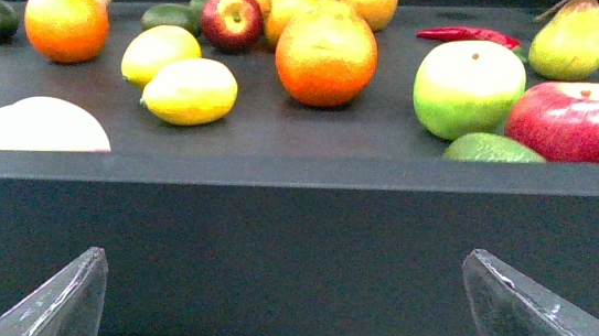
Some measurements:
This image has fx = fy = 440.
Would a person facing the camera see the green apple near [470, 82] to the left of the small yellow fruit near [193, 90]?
yes
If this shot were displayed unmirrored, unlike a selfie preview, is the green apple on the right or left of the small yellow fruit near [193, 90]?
right
